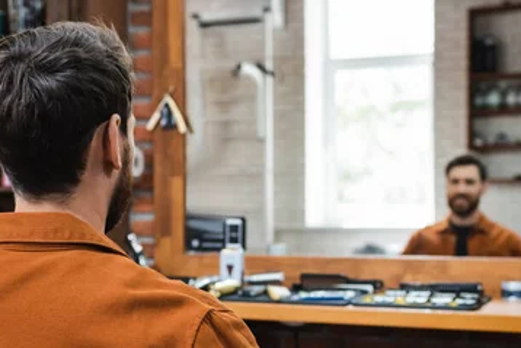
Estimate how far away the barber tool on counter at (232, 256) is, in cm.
252.1
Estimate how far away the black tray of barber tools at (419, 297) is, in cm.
222.5
